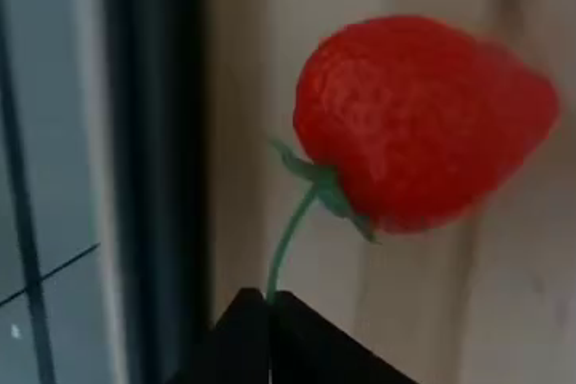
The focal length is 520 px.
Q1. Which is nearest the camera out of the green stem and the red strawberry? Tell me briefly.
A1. The red strawberry is nearer the lens.

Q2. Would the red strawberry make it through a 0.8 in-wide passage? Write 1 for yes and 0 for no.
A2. 0

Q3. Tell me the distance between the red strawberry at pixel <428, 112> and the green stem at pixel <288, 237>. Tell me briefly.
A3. Approximately 2.0 in.

